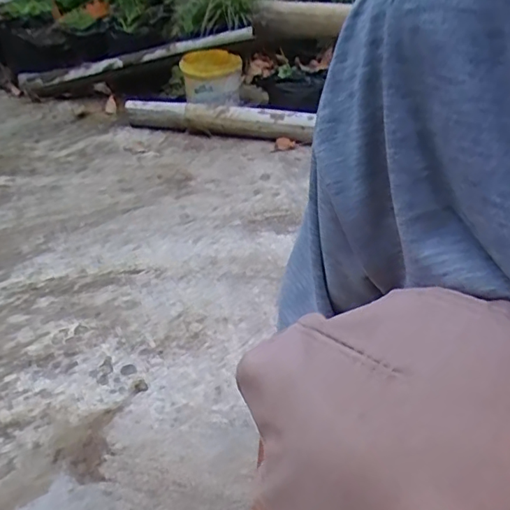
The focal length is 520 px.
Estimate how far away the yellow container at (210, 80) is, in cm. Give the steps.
Edges: (179, 66), (242, 66)
True span ≈ 17.2 cm
Span in pixels = 242 - 179 = 63 px
Depth = focal length · true span / span in pixels = 520 · 17.2 / 63 = 142.0 cm
